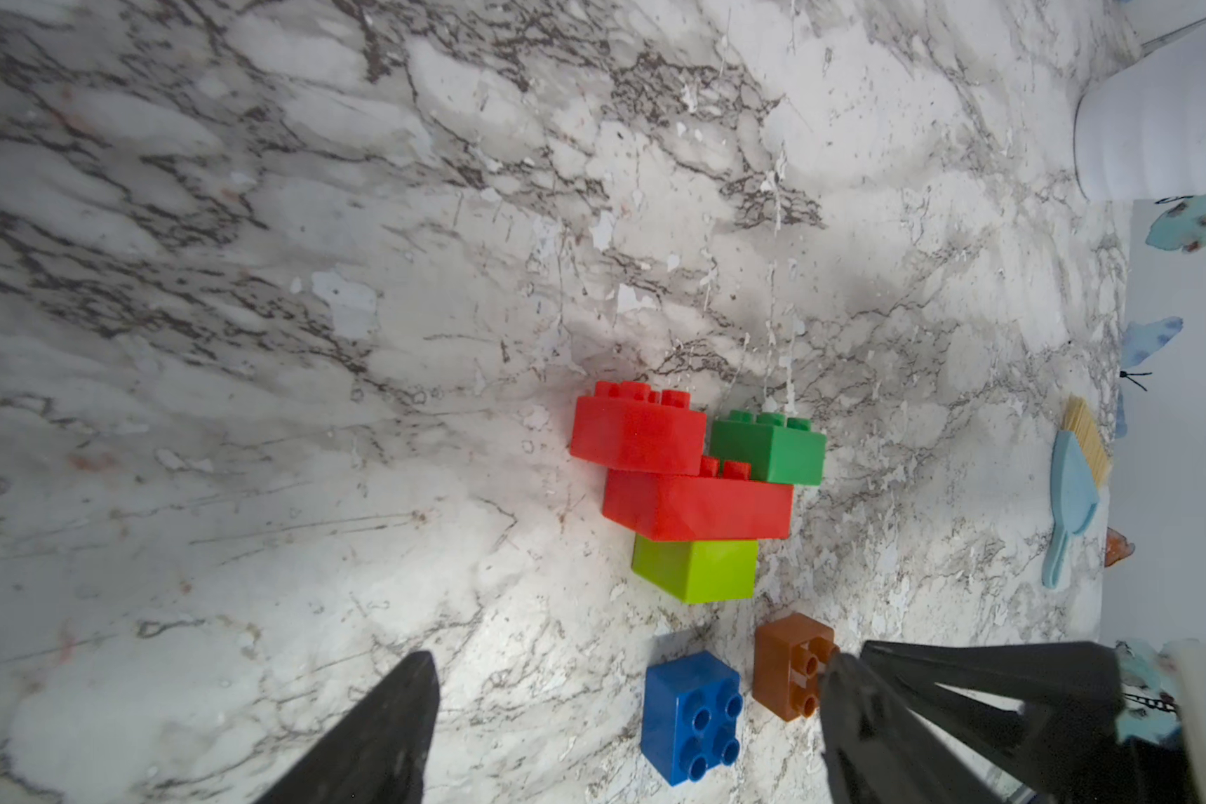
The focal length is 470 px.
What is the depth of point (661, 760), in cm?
17.1
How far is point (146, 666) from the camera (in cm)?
10.5
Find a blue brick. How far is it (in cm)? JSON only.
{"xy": [692, 689], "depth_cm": 17.0}
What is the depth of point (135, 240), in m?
0.101
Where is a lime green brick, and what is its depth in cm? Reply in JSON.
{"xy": [701, 572], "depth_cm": 15.1}
